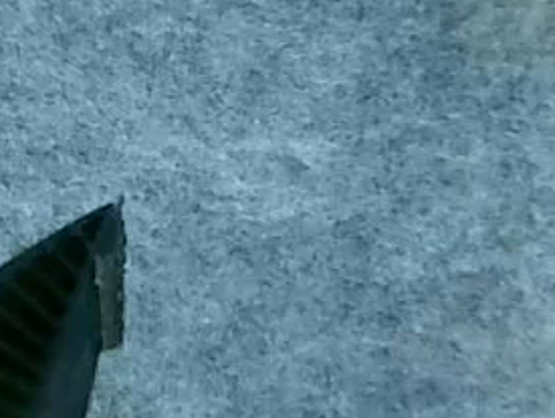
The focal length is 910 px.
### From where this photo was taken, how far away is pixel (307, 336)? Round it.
16 centimeters.

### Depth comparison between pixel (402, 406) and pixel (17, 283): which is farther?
Pixel (402, 406).

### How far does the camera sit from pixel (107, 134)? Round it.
15 centimeters.

